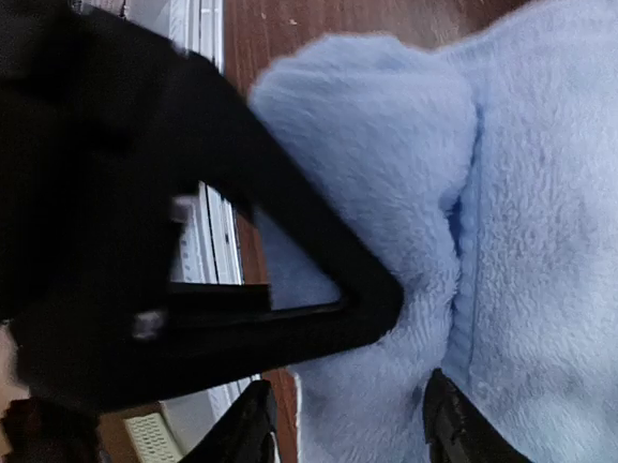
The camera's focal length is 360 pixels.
[INFO] fingertip move to the pale blue towel at pixel (532, 218): 2.1 inches to the right, 1.8 inches up and 0.9 inches forward.
